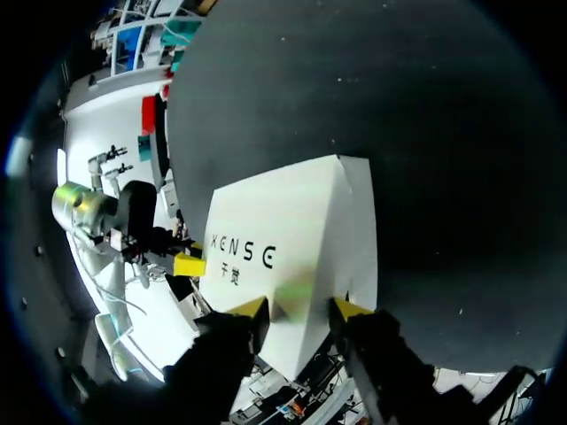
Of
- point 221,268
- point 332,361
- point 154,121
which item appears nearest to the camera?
point 221,268

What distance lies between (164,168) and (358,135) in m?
1.341

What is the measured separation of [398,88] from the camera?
0.086m

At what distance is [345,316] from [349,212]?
0.199 feet

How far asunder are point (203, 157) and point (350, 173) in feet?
1.132

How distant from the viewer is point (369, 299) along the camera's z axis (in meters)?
0.141

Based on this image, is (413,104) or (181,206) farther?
(181,206)

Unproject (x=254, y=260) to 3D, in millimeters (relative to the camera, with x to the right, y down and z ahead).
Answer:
(-31, 25, 136)

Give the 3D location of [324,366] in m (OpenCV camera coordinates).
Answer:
(0.222, 1.090, 1.146)

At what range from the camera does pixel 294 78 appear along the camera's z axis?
0.448 feet

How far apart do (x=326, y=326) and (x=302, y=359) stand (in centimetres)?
2.7

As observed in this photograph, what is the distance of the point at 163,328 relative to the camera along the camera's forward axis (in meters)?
2.448

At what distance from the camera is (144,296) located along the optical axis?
2.269 meters

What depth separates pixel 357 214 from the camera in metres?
0.115

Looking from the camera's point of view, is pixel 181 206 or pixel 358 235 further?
pixel 181 206

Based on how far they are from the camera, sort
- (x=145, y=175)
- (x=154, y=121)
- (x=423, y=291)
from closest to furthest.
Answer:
1. (x=423, y=291)
2. (x=154, y=121)
3. (x=145, y=175)

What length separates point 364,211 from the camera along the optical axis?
0.120 m

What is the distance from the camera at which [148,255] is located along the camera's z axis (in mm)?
175

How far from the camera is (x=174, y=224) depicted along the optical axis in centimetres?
264.3

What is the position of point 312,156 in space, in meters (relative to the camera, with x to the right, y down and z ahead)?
(0.014, -0.064, 0.159)

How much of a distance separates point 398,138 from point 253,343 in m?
0.148

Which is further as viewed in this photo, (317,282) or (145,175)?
(145,175)

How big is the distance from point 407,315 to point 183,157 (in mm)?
617
